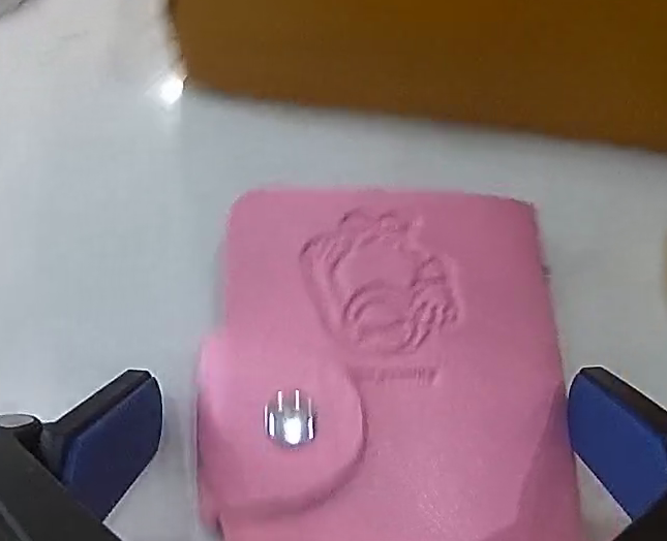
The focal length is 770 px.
Question: Find a pink wallet. Give the pixel, then the depth in centimetres.
Answer: <387, 388>, 13.9 centimeters

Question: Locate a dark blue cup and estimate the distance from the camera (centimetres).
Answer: not found

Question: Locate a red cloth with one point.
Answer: no red cloth in this image

